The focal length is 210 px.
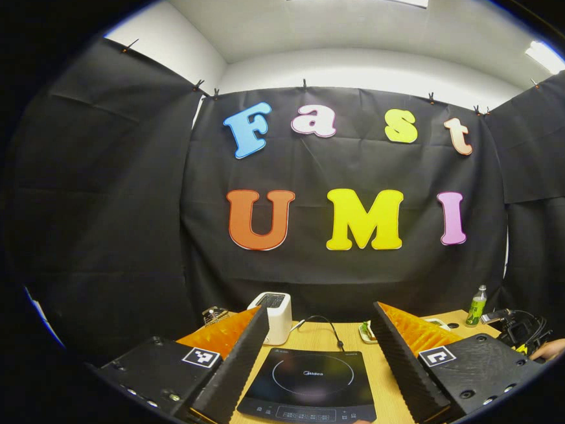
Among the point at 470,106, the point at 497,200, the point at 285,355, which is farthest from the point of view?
the point at 470,106

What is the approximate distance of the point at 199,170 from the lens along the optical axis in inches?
40.43

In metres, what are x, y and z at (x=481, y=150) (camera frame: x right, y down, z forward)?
(1.197, -0.464, 0.783)

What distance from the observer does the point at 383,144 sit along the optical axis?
0.91m

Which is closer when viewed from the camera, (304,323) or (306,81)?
(304,323)

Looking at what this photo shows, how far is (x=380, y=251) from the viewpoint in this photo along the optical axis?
0.85 m

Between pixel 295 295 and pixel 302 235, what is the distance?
0.32m

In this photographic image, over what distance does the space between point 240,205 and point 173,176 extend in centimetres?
40.3

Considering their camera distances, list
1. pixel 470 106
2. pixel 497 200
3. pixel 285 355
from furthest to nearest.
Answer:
pixel 470 106 > pixel 497 200 > pixel 285 355

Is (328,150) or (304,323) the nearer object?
(304,323)

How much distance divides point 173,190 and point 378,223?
1.01 m

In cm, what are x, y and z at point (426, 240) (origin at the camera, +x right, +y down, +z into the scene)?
(68.7, 15.8, 81.2)

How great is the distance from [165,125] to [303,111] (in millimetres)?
729

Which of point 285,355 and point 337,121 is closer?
point 285,355

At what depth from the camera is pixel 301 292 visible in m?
0.88

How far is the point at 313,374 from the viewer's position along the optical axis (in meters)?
0.36

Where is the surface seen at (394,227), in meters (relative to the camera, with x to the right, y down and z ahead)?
(0.513, 0.079, 0.854)

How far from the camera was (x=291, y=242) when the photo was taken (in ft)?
3.04

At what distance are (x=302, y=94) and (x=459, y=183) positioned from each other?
1.04m

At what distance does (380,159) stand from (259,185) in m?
0.60

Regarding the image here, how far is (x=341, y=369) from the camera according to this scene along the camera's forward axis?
37.5 cm

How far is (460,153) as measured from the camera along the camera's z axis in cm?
81.9

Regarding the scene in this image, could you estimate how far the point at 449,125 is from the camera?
842 mm
